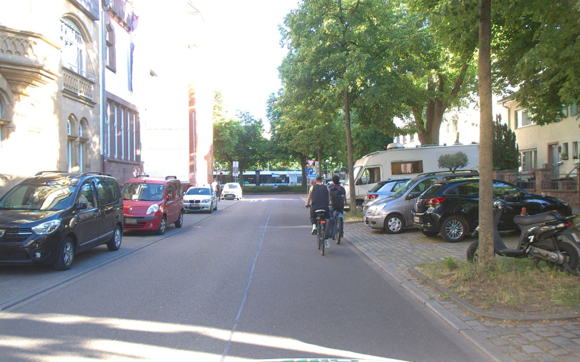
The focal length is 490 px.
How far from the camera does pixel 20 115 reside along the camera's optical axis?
13.8 meters

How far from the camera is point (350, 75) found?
17086mm

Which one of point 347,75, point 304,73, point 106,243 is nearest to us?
point 106,243

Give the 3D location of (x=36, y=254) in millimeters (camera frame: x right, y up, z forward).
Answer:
(-4516, -1281, 8525)

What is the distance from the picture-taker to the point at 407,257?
33.6ft

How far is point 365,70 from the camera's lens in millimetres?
17901

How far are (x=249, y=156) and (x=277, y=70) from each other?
158 feet

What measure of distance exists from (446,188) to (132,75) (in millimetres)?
18061

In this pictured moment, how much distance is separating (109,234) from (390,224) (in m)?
7.74

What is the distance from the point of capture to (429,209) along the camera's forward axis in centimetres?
1207

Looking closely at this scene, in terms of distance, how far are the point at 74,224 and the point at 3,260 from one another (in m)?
1.32

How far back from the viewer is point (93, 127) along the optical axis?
64.9 feet

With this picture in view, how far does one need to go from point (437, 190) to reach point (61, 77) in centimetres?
1128

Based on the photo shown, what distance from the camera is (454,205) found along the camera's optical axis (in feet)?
39.0

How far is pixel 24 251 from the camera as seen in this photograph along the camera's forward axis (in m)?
8.44

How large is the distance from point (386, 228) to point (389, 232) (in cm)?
13

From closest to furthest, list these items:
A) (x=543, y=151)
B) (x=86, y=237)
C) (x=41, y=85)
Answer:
(x=86, y=237) < (x=41, y=85) < (x=543, y=151)

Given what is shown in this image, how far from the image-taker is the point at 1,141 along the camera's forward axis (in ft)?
44.0

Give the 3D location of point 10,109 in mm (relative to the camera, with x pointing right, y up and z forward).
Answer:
(-7840, 1817, 13434)

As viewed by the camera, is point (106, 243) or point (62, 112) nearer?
point (106, 243)

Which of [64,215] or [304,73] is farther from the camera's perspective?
[304,73]

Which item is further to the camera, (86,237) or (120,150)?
(120,150)

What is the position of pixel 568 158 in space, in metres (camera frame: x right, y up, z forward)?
(15.70, 1.08, 27.99)
